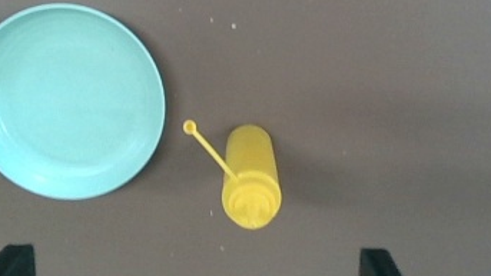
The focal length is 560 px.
**Question:** Distance from the end of the fingers to the mint-green plate near <66, 103>, please. [inches] No need to be exact.
**Answer:** 17 in

**Question:** How close are the fingertips to the yellow squeeze bottle near <251, 196>, distance-wise? [inches] No need to be exact.
**Answer:** 11 in

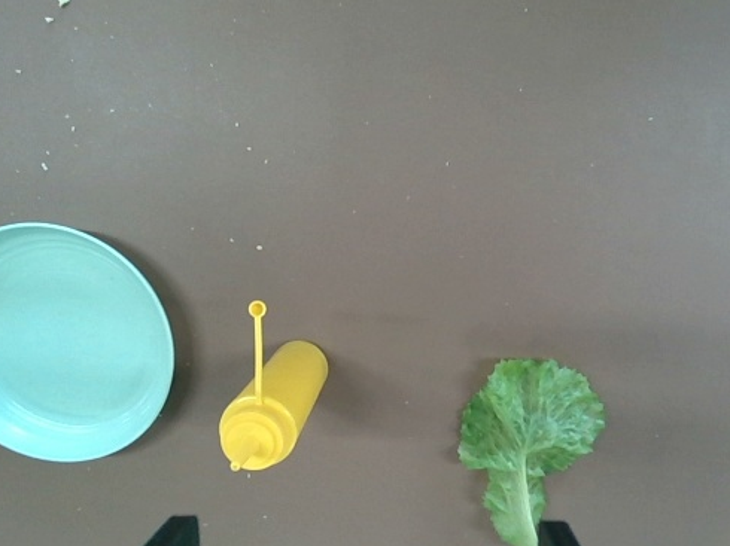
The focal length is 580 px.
**Question:** Distance from the end of the fingers to the yellow bottle near <261, 426>, please. [inches] No need to be exact.
**Answer:** 8 in

**Question:** How close are the fingertips to the lettuce leaf near <532, 421>, distance-wise? [inches] No need to be exact.
**Answer:** 13 in

